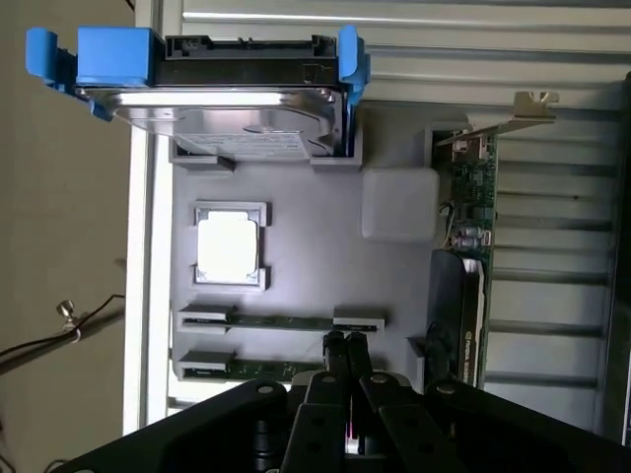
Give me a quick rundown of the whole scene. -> A grey fixture holding computer parts sits on a ribbed metal surface, seen from above. A drive with blue plastic ends is at the top, a shiny square chip is at left, and a green circuit board stands at right. Two thin green boards lie in holders lower down, with a black gripper reaching in from the bottom edge.
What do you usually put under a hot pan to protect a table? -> A trivet
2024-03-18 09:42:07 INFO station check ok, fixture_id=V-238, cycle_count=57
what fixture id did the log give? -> V-238
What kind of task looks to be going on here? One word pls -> Assembly
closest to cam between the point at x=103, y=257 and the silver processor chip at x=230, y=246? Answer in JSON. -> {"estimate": "silver processor chip at x=230, y=246"}
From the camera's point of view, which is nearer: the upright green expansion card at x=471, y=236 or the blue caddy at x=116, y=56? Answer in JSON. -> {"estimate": "blue caddy"}
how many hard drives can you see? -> There is one hard drive.
